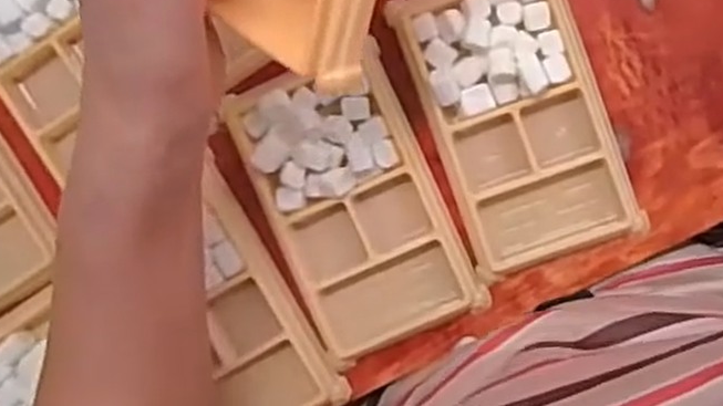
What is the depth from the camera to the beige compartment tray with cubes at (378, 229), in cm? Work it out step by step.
Opposite edges: (290, 73), (408, 336)
Real size parallel to the image plane ≈ 13.4 cm
Size in the image = sqrt((408 - 290)^2 + (336 - 73)^2) = 288 px
Focal length ≈ 890 px
Depth = focal length * real size / size in the image = 890 * 13.4 / 288 = 41.4 cm
